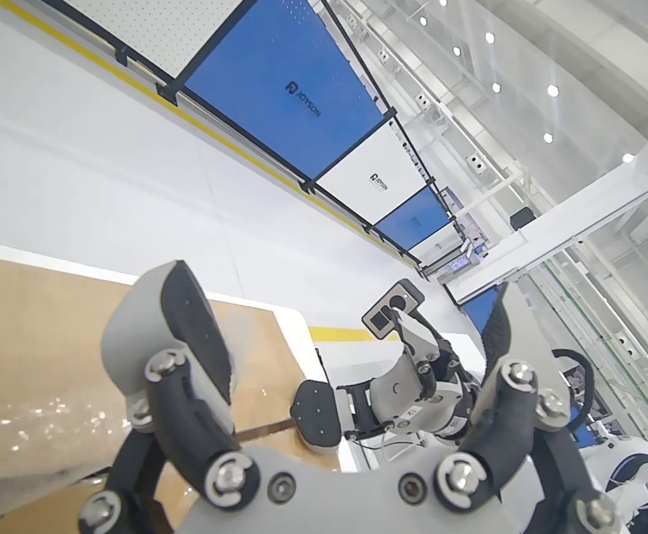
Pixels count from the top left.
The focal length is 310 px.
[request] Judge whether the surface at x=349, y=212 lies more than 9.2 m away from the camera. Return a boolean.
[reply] false
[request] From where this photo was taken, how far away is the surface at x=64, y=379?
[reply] 0.16 m
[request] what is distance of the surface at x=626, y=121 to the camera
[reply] 6.10 m
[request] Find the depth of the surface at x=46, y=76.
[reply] 1.33 m
